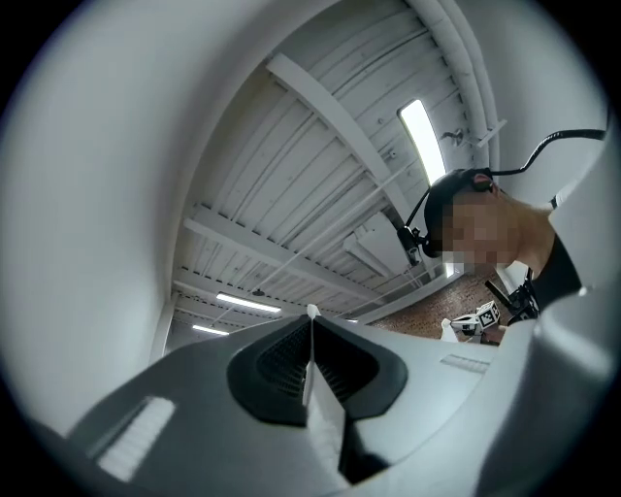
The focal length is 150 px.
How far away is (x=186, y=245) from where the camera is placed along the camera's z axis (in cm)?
200.9

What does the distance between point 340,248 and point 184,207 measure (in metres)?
2.257

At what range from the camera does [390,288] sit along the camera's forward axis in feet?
13.914

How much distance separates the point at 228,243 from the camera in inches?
66.14

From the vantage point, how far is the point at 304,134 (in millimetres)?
1209

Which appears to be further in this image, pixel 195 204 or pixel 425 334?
pixel 425 334

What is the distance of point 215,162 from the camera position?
49.64 inches

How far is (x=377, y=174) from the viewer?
1263 millimetres

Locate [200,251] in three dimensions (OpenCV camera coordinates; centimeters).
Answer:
(-186.2, 9.8, 216.6)

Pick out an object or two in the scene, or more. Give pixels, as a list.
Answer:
- cloth [313, 388]

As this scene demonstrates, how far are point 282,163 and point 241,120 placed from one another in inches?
23.08

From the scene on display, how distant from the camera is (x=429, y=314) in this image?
343.4 centimetres

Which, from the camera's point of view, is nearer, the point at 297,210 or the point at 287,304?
the point at 297,210

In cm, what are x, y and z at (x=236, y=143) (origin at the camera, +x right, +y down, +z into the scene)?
(-71.4, -100.7, 116.8)

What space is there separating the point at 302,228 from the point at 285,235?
270 mm

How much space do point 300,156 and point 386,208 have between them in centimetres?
139.6

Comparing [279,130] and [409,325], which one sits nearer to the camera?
[279,130]

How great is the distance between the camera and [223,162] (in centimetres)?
128.0
